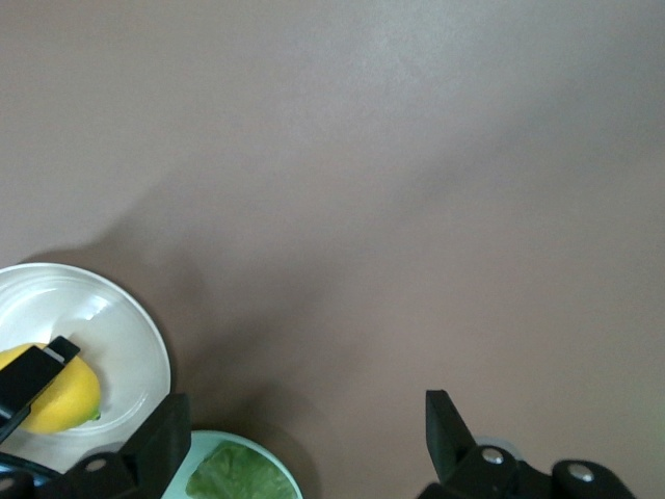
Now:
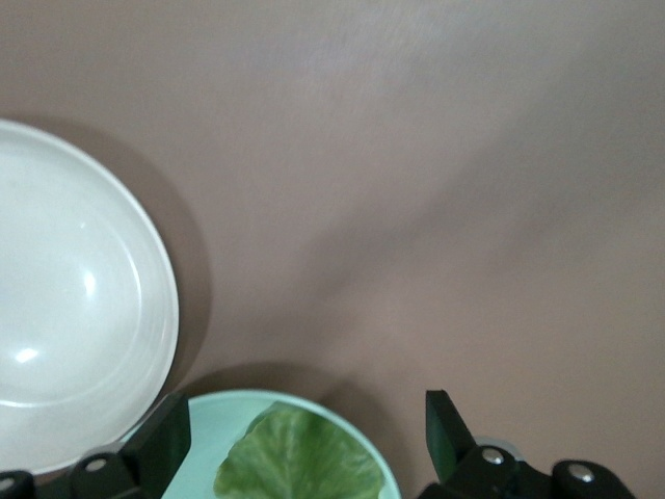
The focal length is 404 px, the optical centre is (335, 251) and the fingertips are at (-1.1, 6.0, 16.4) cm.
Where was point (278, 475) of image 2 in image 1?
[225, 487]
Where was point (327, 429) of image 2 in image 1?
[260, 460]
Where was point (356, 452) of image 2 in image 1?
[279, 475]
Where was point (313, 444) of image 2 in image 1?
[250, 469]
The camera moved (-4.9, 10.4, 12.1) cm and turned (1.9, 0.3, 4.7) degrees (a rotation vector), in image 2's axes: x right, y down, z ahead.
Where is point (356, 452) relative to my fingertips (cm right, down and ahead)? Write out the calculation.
Same point in image 1: (279, 475)
Lens distortion: small
Without the rotation = (279, 475) rotated by (-1.9, -0.3, -4.7) degrees = (295, 497)
Parallax in x = 295 − 356 = -61 px
Pixels from centre = 295 − 335 = -40 px
Depth = (focal length × move right − pixels from centre × move ahead) / parallax = (404 × (-4.9) − (-40) × 12.1) / (-61) = (-1979.6 − (-484)) / (-61) = -1495.6 / (-61) = 24.5 cm
Right of the camera ≈ 1.3 cm
Down from the camera ≈ 12.3 cm
From the fingertips = (right, down, depth) − fingertips = (1.3, 12.3, 24.5) − (-1.1, 6.0, 16.4) = (2.4, 6.3, 8.1) cm
Is that point where the fingertips would close? no
